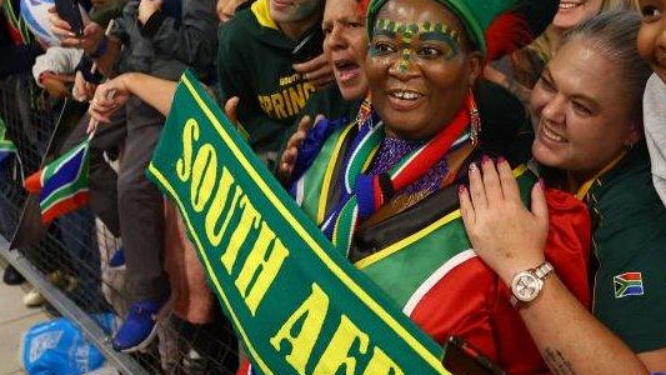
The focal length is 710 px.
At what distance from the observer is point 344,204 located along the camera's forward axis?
1231 millimetres

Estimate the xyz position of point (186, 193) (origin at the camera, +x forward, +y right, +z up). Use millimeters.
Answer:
(1550, -299, -13)

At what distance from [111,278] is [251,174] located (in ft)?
5.64

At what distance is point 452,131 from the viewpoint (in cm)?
115

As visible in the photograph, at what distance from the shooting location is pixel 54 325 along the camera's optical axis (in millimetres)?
3225

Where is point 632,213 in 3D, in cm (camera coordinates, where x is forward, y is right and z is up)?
(104, 46, -4)

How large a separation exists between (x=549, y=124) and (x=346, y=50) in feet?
1.87

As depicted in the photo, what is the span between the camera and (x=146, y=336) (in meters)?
2.35

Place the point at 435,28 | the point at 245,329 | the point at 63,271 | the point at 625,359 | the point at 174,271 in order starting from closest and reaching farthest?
the point at 625,359 < the point at 435,28 < the point at 245,329 < the point at 174,271 < the point at 63,271

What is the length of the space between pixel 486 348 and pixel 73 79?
87.2 inches

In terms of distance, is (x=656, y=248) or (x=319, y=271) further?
(x=319, y=271)

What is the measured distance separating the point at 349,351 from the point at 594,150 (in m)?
0.54

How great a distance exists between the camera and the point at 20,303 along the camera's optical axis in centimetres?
377

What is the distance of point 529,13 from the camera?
1.16 meters

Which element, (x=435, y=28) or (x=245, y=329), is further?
(x=245, y=329)

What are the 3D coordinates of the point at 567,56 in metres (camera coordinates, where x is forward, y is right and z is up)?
(1.21, 0.41, 0.23)

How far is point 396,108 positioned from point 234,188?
1.36ft

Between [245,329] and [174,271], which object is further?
[174,271]

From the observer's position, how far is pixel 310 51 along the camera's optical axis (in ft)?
6.58

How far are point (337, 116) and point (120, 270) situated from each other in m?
1.47

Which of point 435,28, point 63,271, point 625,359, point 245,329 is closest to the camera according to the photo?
point 625,359

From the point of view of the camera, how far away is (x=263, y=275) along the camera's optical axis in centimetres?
130

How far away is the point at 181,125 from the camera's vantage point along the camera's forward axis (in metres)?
1.59
